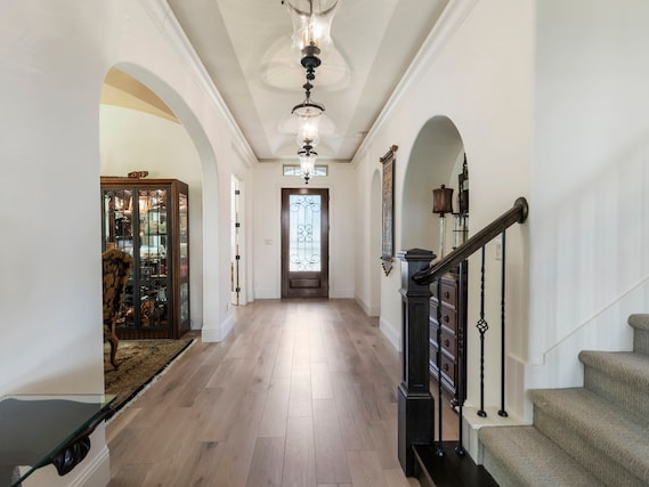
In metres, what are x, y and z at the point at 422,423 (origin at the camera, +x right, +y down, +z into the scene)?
(0.52, 0.97, 1.78)

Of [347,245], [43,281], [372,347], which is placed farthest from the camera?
[347,245]

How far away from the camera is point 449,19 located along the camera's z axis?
2.37 meters

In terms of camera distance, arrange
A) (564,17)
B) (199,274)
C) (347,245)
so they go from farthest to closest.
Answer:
(347,245)
(199,274)
(564,17)

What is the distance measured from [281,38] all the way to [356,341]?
132 inches

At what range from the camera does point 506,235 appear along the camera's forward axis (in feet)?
6.05

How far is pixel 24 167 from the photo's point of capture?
1.22 metres

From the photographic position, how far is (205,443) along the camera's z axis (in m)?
2.02

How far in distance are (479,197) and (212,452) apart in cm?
228

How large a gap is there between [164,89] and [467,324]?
2.93 meters

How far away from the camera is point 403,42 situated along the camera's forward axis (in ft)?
9.33

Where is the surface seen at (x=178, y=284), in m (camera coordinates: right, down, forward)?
(-1.89, 0.53, 4.13)

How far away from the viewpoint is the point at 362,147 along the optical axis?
5813 millimetres

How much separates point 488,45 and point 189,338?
4.23 m

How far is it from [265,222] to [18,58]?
5.70 meters

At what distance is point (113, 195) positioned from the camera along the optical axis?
4013mm

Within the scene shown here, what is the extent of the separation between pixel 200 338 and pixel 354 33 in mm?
3800

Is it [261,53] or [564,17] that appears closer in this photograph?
[564,17]

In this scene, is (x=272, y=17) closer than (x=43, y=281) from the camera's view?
No

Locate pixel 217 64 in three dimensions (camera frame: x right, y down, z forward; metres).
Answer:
(-1.06, -1.75, 3.16)

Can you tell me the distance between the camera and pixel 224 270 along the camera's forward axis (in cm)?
427

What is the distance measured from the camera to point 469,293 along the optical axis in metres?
2.32

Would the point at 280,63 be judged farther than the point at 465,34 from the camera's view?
Yes
